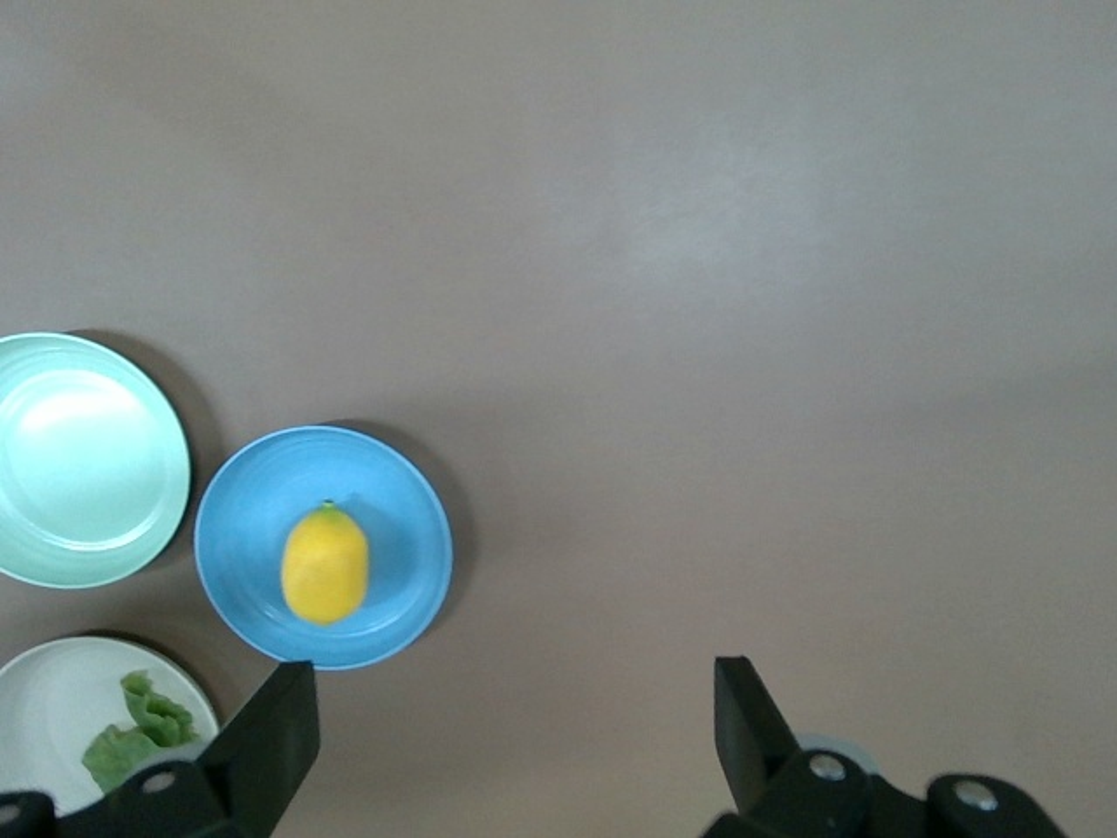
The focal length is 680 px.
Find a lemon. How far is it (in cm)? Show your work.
Position in the image: (323, 563)
Edges: (325, 503), (325, 625)
Span in the image = 625 - 503 = 122 px
Physical span ~ 8.9 cm
Distance = focal length * physical span / span in the image = 680 * 8.9 / 122 = 49.6 cm
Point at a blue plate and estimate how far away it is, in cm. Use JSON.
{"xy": [236, 524], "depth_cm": 52.5}
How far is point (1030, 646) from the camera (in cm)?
56.3
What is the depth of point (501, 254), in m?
0.510
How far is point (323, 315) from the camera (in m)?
0.516
